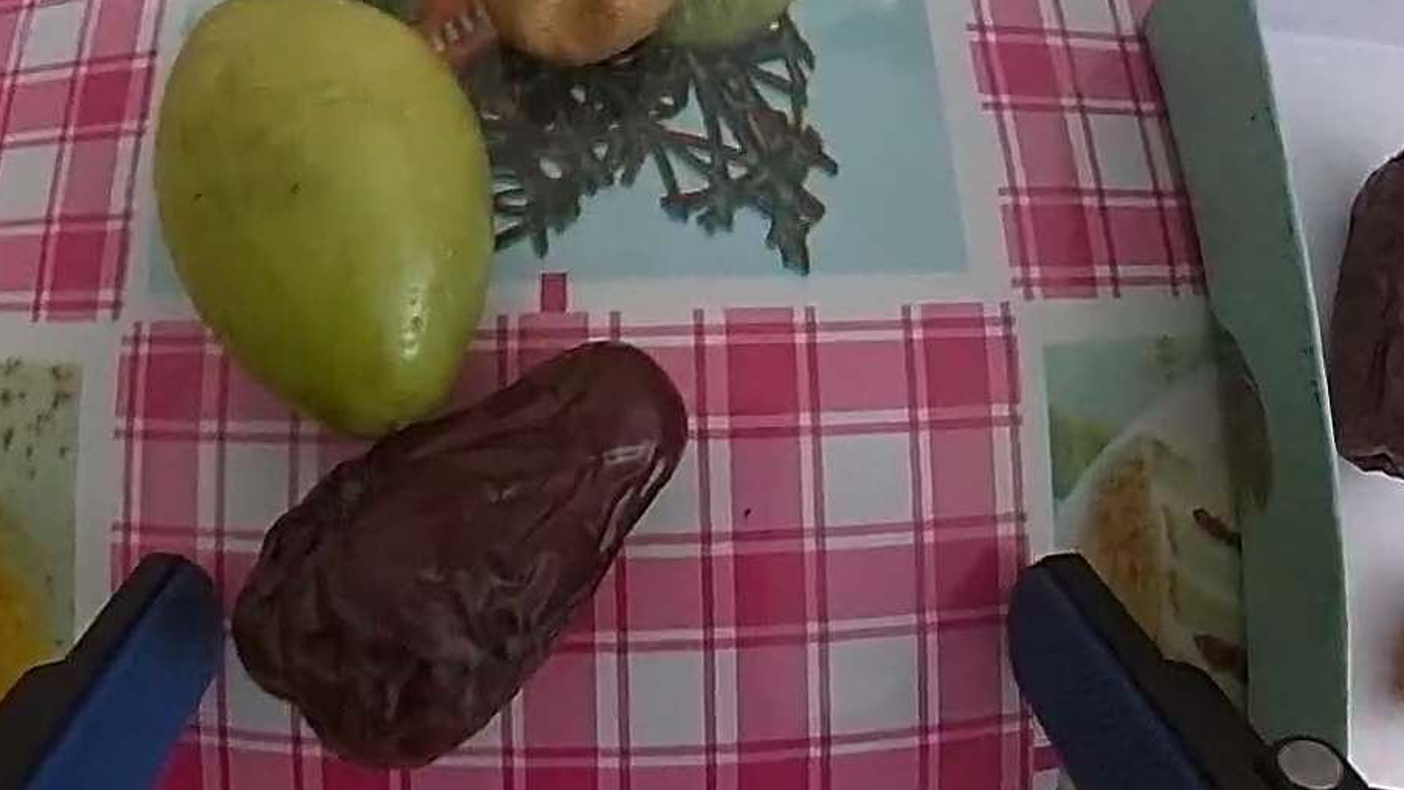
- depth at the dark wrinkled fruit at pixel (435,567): 88 mm
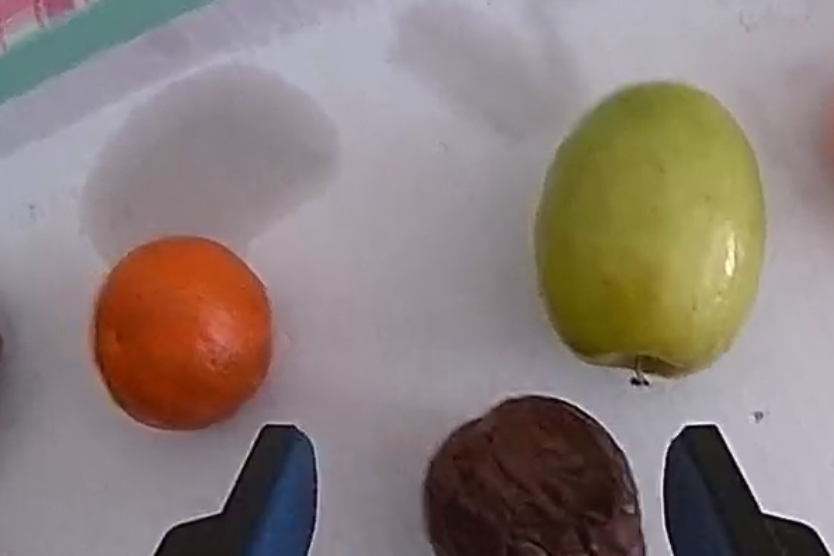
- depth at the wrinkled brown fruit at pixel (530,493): 127 mm
